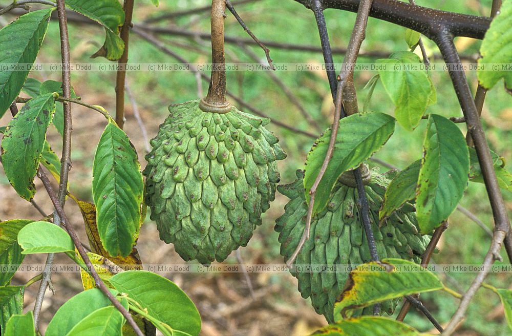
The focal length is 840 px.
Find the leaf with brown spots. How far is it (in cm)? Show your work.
Pixel: (116, 191)
Opposite edges: (112, 120), (120, 254)
Span in pixels = √((120 − 112)² + (254 − 120)²) = 134 px
Real span ≈ 10.5 cm
Depth = focal length × real span ÷ span in pixels = 840 × 10.5 ÷ 134 = 65.8 cm
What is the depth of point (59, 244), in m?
0.594
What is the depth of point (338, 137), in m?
0.612
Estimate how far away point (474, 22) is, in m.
0.608
